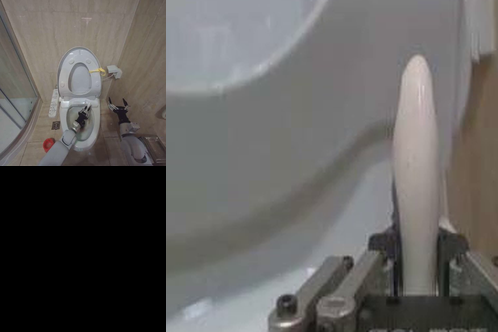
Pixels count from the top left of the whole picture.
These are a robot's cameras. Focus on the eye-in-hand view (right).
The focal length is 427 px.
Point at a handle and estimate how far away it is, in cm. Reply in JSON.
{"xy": [416, 173], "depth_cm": 18.2}
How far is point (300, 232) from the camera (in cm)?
27.2
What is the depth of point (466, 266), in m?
0.161
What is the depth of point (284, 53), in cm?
23.7
